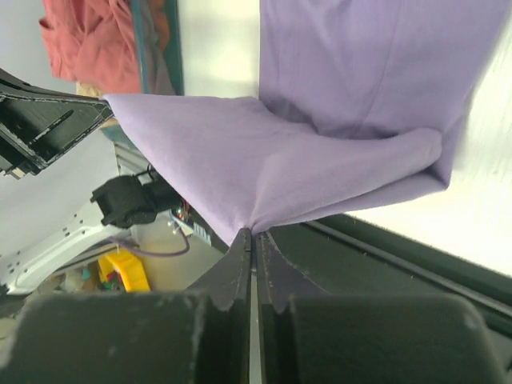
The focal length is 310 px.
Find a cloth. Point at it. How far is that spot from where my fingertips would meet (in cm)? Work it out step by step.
Where the fingertips would meet: at (253, 232), depth ≈ 14.9 cm
Cloth: at (354, 124), depth ≈ 32.3 cm
Forward = object depth − fingertip depth = 32.3 − 14.9 = 17.4 cm
Right of the fingertips ≈ 10.4 cm
Down from the fingertips ≈ -9.2 cm
Total distance = √(forward² + right² + down²) = √(17.4² + 10.4² + (-9.2)²) = 22.3 cm
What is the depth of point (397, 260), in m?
0.34
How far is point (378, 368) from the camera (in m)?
0.03
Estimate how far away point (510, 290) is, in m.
0.27
